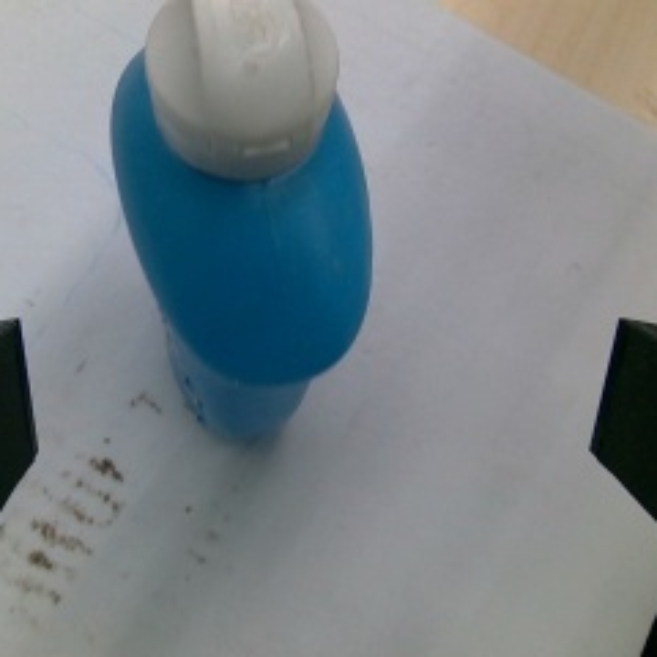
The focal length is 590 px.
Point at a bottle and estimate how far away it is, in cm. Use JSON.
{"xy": [234, 143], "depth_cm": 9.7}
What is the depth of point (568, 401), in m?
0.284
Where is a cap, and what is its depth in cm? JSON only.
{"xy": [242, 53], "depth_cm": 9.0}
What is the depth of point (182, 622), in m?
0.245
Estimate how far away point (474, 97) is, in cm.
32.8
